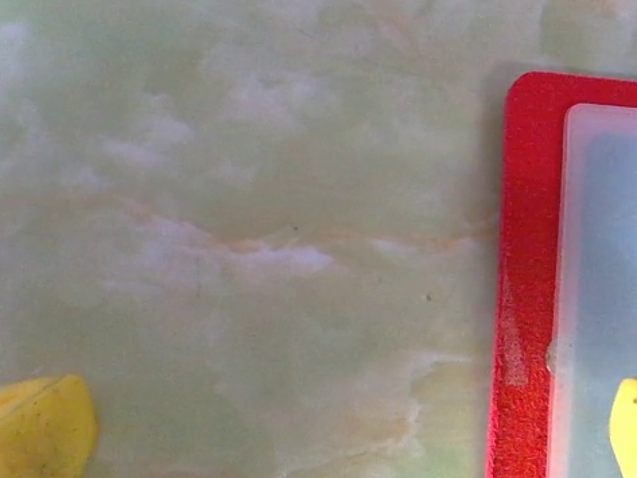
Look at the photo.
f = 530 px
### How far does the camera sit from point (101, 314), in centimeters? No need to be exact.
10 centimeters.

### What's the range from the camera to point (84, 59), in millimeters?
98 millimeters.

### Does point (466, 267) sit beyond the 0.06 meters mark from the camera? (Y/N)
Y.

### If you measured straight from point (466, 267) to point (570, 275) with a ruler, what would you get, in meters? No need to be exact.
0.02 meters.

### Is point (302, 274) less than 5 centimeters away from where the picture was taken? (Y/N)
N.

